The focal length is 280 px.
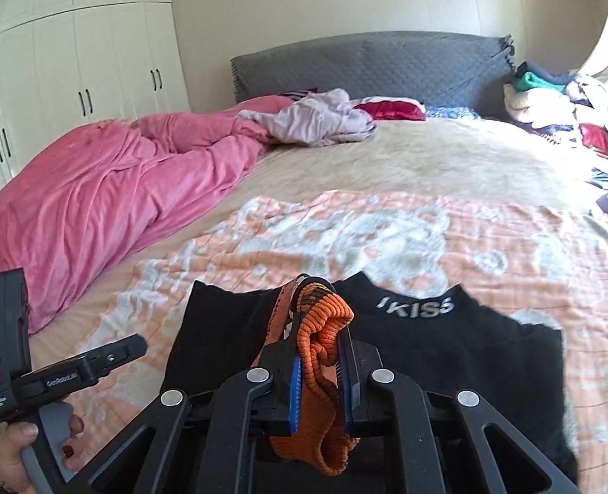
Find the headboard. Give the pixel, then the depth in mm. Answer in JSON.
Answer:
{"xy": [367, 63], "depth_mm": 1607}

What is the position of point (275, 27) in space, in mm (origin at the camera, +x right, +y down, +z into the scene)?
(-266, -1843, 1802)

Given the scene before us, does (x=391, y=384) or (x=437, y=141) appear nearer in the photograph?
(x=391, y=384)

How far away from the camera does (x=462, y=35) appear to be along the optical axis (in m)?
1.28

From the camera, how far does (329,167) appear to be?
83.2 centimetres

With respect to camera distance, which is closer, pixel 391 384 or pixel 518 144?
pixel 391 384

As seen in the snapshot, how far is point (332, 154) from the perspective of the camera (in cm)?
95.7

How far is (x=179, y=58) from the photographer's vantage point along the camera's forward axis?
7.205ft

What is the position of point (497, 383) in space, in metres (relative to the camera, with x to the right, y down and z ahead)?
(0.190, 0.136, 0.202)

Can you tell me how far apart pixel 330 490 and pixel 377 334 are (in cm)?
17.4

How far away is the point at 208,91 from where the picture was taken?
2.33 metres

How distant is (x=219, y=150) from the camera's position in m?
0.84

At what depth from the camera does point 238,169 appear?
868 mm

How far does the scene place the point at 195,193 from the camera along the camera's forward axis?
2.325 feet

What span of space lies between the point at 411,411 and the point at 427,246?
41.0cm

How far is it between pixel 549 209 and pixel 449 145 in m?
0.55

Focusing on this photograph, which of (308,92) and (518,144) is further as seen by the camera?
(308,92)

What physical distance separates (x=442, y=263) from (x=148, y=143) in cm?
93.7

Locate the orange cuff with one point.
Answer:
(321,363)
